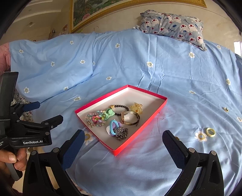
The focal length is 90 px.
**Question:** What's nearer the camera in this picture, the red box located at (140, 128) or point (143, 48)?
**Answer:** The red box located at (140, 128).

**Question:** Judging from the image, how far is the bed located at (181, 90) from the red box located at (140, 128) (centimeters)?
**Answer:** 36.2 centimeters.

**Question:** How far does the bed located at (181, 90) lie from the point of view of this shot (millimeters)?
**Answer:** 425 millimeters.

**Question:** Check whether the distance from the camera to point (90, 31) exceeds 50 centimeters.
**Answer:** Yep.

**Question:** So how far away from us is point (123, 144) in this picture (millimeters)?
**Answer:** 187 millimeters.

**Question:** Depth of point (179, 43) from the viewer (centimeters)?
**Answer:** 46.6 centimeters.

